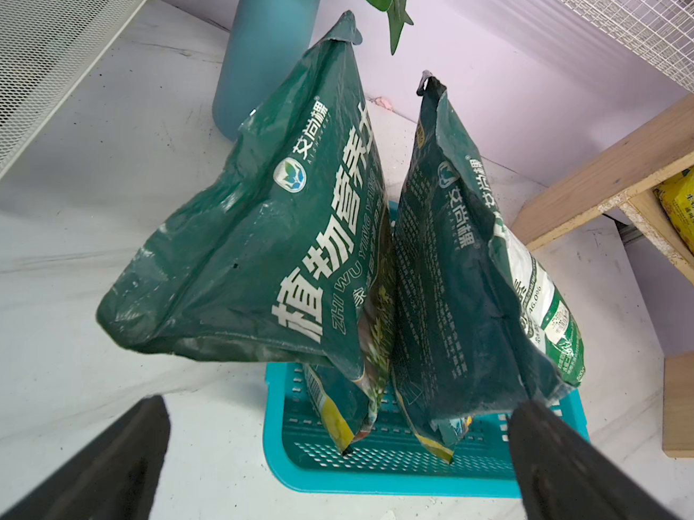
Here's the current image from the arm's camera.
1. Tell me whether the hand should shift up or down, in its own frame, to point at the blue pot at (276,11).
up
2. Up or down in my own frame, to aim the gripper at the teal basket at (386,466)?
down
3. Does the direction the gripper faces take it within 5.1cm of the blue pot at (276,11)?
no
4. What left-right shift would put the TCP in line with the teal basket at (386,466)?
3.2cm to the right
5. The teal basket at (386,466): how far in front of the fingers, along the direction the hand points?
approx. 11.4cm
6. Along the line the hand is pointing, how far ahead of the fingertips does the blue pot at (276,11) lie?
approx. 33.0cm
